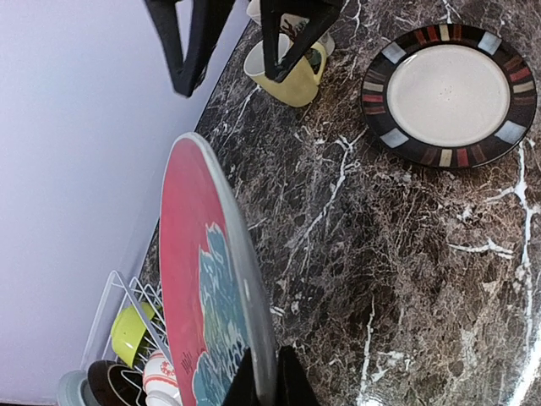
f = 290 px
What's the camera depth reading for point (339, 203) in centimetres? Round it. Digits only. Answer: 35
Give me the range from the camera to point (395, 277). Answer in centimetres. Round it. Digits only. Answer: 28
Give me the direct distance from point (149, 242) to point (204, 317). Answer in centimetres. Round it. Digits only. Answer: 50
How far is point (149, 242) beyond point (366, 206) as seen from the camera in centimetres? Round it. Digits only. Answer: 29
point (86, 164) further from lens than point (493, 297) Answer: Yes
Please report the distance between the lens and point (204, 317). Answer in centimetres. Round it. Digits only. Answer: 16
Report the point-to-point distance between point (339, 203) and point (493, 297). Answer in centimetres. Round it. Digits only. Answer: 21
